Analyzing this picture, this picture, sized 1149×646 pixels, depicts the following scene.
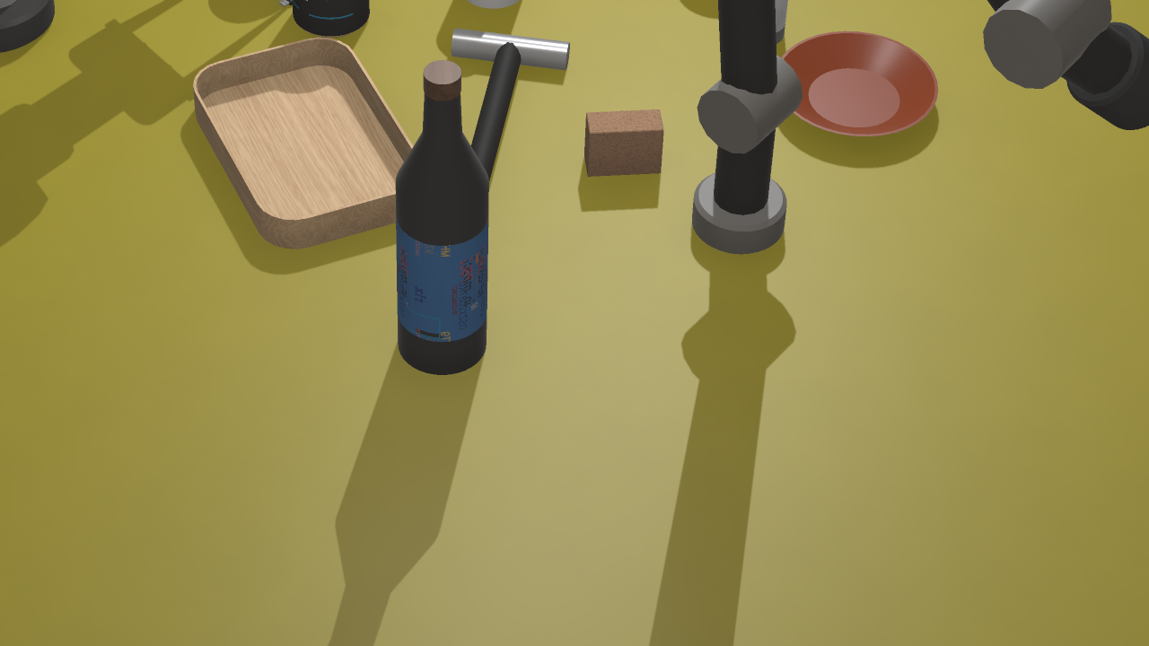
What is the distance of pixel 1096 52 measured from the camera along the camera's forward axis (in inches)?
78.78

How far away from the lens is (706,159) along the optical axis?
2.636 metres

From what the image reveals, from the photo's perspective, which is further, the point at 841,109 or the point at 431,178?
the point at 841,109

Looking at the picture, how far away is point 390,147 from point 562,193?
0.168 metres

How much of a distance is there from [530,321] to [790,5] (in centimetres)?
51.5

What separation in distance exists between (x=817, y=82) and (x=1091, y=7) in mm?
744

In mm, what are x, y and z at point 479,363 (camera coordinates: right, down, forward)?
(-81, 35, 2437)

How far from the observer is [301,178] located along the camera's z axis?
102.13 inches

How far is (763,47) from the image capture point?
240.9 centimetres

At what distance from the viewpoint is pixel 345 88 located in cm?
268.6

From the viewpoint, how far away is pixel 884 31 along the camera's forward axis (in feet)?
9.115

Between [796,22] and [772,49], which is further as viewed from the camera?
[796,22]

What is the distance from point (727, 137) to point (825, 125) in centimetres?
21.7

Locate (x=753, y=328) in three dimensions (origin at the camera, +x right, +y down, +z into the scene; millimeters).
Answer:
(155, 5, 2479)

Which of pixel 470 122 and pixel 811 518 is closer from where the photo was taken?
pixel 811 518

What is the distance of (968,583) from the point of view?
2.280 m

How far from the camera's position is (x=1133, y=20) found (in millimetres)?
2804
